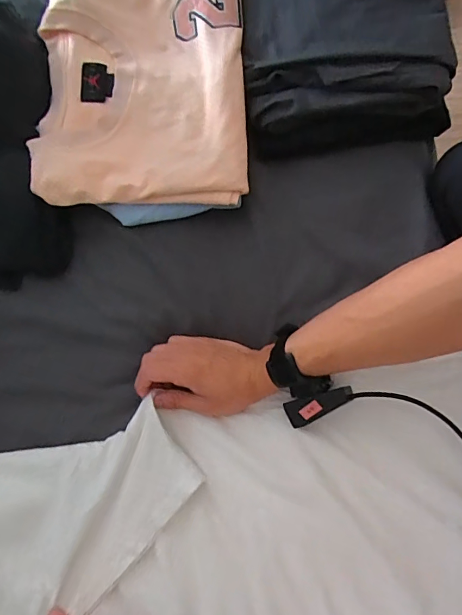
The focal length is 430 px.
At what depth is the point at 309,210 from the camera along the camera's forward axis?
52.0 centimetres

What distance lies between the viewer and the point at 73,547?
0.447 m

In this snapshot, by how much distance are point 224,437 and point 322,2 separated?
53.3cm

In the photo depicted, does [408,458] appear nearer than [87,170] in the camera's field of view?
Yes

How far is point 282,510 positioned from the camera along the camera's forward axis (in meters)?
0.455

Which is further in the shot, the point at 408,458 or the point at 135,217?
the point at 135,217

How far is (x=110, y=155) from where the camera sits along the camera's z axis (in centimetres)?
52.7

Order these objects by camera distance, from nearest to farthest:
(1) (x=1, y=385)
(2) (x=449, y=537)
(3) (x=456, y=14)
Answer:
(2) (x=449, y=537), (1) (x=1, y=385), (3) (x=456, y=14)

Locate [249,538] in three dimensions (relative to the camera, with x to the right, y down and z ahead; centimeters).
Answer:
(1.9, 23.4, 44.8)

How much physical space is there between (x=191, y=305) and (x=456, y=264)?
12.16 inches

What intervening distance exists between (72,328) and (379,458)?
37.1 cm

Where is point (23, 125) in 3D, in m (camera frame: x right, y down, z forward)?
(-0.260, -0.229, 0.544)

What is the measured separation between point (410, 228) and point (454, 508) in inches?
12.02

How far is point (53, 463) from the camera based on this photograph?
457 millimetres

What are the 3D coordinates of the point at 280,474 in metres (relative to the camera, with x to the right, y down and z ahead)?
(0.053, 0.177, 0.463)

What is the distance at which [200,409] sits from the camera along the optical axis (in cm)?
47.8

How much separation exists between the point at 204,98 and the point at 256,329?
0.969 feet

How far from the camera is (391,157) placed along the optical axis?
0.542 meters

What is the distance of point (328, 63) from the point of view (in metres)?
0.505

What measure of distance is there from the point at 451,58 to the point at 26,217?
537 millimetres

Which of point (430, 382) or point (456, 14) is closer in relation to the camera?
point (430, 382)

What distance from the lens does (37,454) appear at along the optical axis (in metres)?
0.459

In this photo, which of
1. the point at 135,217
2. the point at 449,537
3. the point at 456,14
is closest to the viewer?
the point at 449,537
